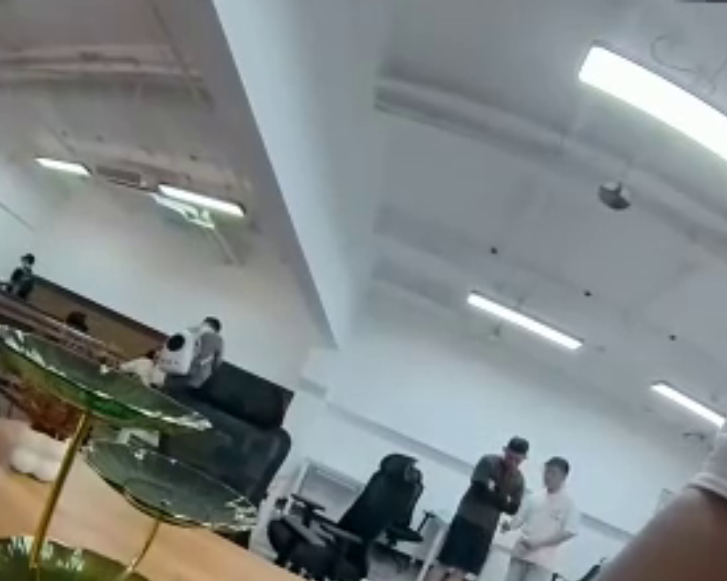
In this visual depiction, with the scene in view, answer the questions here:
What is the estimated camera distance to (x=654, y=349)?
3.928 m

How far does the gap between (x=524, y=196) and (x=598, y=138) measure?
2.647 feet

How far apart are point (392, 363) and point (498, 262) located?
1.752 metres

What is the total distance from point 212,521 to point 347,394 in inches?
178.01

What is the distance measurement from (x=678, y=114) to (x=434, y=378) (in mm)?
3822

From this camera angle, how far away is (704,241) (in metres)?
2.557

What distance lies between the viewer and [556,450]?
4.370 metres

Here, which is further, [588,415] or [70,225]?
[70,225]

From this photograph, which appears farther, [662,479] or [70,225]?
[70,225]

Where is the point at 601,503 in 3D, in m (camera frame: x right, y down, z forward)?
(3.034, 2.489, 4.070)

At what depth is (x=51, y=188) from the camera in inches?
216.02

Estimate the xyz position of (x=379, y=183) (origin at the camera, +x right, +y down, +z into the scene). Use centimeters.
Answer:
(15.1, -102.9, 392.3)

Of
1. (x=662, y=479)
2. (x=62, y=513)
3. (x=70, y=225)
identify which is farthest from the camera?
(x=70, y=225)

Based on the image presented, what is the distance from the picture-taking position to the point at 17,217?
4908mm

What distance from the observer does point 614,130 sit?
2.456 metres

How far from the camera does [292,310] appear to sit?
16.802 feet

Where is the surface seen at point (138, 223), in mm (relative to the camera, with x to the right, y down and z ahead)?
(-3198, -1095, 5472)

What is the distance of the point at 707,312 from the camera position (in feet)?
10.272

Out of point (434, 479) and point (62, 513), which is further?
point (434, 479)

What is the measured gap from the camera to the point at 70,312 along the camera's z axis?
4.945 meters

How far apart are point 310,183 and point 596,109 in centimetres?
188.8

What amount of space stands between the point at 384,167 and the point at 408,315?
2.036 metres

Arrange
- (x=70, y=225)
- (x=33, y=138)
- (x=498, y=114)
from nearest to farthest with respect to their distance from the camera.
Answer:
(x=498, y=114), (x=33, y=138), (x=70, y=225)
